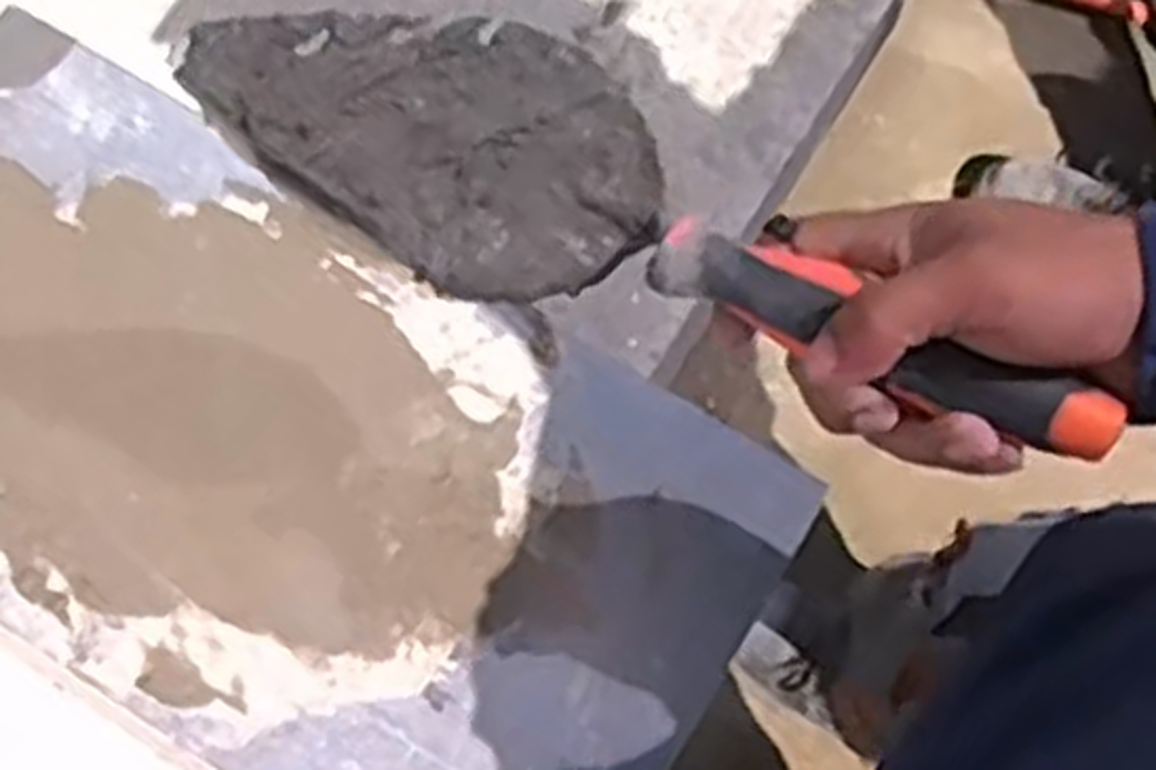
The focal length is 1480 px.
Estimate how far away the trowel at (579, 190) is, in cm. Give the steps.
Opposite edges: (186, 41), (1122, 434)
True size: about 32.8 cm
Apparent size = sqrt((1122 - 186)^2 + (434 - 41)^2) = 1015 px
Distance from the camera = focal length * true size / apparent size = 1480 * 32.8 / 1015 = 47.8 cm
